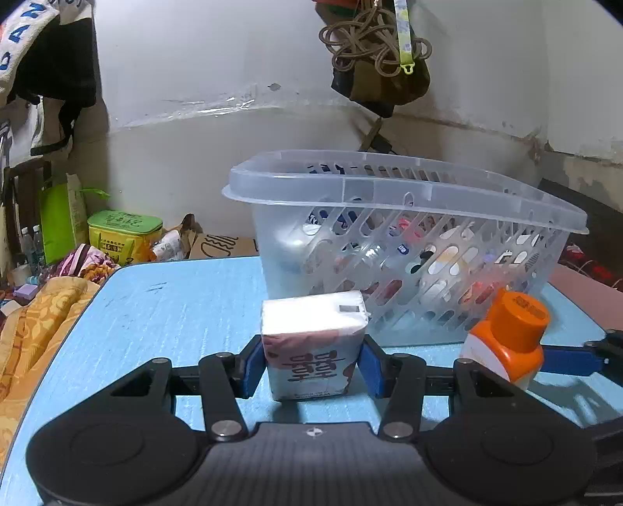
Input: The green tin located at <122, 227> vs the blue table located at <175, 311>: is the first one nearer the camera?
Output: No
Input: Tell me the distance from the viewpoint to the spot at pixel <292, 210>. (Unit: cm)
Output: 15.0 cm from the camera.
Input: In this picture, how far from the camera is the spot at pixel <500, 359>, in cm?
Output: It's about 12.1 cm away.
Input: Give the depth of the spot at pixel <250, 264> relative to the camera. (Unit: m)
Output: I'd estimate 0.331 m.
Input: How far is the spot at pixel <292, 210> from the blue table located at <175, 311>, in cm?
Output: Straight line: 16.5 cm.
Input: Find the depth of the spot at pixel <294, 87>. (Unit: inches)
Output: Roughly 30.7 in.
